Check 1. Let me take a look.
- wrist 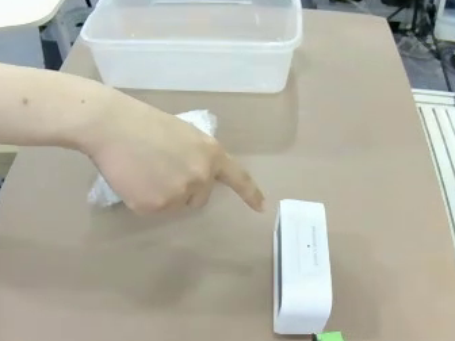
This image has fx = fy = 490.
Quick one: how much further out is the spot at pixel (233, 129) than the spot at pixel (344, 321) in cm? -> about 20.5 centimetres
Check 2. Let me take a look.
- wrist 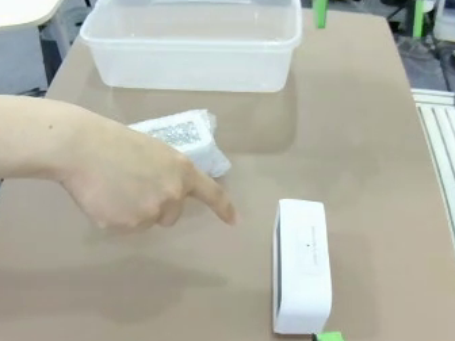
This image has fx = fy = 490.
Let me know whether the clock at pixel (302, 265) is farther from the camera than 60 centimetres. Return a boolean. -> false
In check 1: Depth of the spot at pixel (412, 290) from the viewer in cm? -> about 52.1 centimetres
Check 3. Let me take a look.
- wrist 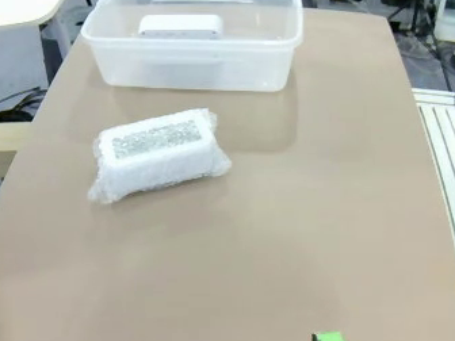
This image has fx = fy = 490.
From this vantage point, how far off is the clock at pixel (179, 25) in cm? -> about 76.3 centimetres
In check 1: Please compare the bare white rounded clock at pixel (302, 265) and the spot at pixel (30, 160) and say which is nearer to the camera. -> the bare white rounded clock at pixel (302, 265)
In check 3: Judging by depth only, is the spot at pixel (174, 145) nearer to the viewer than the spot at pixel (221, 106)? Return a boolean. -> true
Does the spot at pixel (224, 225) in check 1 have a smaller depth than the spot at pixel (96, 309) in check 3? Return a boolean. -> false
